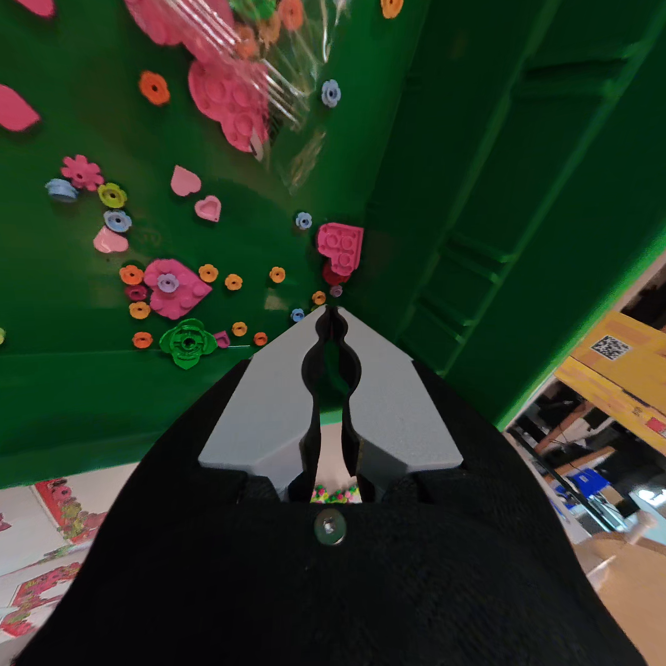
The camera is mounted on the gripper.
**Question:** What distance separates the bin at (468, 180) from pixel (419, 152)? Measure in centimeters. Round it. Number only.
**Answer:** 3

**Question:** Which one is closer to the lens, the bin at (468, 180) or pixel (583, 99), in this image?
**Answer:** pixel (583, 99)

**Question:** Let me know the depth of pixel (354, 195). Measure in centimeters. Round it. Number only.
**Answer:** 13

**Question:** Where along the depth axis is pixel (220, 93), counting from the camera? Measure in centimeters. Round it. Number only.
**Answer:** 9

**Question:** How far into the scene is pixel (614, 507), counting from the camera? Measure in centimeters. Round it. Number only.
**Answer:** 222

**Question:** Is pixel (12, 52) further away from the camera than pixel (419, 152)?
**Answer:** Nope

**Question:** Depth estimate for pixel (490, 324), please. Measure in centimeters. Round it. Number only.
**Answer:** 9

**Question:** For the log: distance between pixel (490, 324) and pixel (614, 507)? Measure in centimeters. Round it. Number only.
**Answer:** 334

